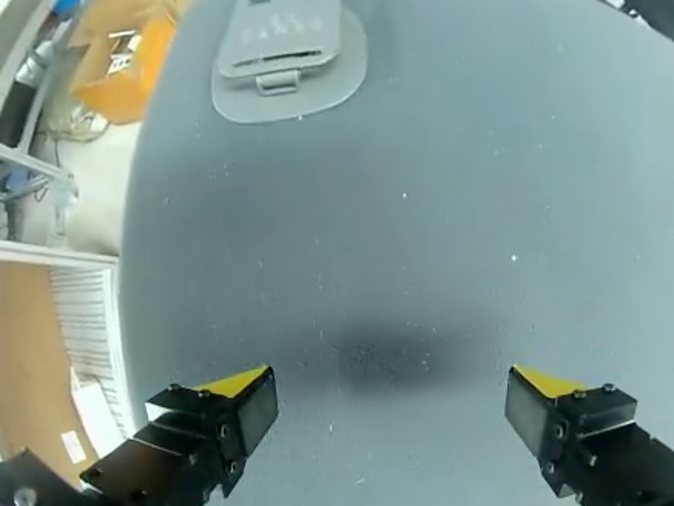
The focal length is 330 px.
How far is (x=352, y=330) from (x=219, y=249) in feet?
0.232

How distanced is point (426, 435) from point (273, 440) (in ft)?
0.233

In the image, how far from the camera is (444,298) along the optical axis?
0.435 ft

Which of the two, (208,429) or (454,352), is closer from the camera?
(208,429)

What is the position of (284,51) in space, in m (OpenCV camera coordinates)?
(-0.028, -0.093, 0.129)

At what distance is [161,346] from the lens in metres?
0.142

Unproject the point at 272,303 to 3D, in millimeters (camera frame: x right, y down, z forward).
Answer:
(-29, 22, 139)

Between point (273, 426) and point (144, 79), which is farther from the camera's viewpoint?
point (144, 79)

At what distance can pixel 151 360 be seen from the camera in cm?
14.2

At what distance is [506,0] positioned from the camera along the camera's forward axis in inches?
5.85

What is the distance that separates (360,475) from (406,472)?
0.072ft

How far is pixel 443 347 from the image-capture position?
13.0 centimetres

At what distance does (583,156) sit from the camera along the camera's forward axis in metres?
0.133

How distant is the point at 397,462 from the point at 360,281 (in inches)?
3.41

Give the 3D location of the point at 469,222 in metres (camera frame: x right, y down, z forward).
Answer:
(0.058, -0.014, 0.135)

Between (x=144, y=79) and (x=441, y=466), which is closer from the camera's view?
(x=441, y=466)

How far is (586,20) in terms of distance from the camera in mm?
143

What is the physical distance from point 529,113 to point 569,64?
6.3 centimetres

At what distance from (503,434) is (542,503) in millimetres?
65

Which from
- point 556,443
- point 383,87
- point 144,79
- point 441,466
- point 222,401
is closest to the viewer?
point 556,443

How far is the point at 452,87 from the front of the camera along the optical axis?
0.470 ft

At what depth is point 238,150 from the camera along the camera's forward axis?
0.488 ft

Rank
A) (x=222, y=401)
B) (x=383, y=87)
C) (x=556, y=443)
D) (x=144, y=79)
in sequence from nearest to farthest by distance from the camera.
(x=556, y=443) → (x=222, y=401) → (x=383, y=87) → (x=144, y=79)
